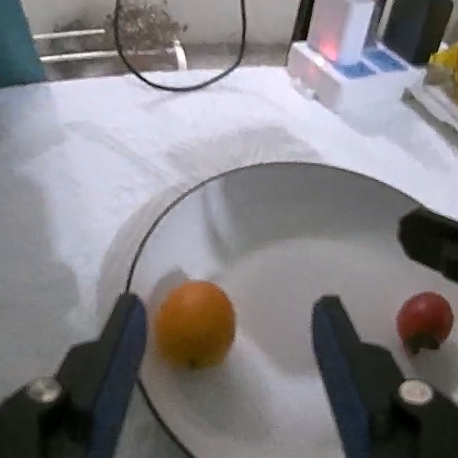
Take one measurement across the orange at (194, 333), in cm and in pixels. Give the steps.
True size ≈ 3.5 cm
Endpoints: (189, 280), (198, 369)
Apparent size = √((198 − 189)² + (369 − 280)²) = 89 px
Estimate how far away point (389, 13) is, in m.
0.359
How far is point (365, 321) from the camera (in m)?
0.199
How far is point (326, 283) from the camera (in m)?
0.213
